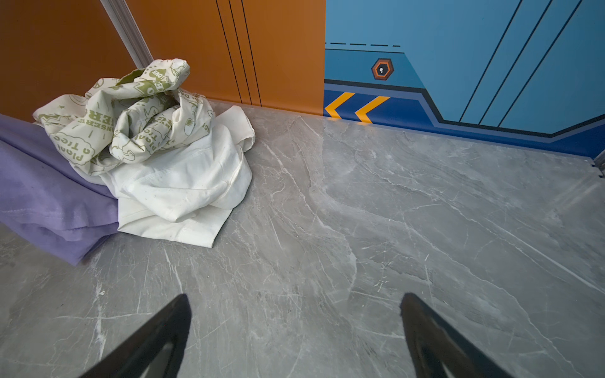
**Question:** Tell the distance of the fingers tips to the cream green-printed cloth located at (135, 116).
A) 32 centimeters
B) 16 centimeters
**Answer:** A

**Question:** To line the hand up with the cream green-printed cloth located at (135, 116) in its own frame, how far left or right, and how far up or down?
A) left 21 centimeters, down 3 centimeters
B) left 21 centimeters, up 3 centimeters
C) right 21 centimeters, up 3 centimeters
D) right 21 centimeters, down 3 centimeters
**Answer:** B

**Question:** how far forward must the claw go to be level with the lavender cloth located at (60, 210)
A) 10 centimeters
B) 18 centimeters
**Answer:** B

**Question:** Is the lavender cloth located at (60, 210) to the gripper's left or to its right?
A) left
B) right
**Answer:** A

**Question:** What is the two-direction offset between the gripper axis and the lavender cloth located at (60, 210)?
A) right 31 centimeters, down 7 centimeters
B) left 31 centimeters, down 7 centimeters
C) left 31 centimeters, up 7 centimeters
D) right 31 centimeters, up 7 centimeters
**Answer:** B

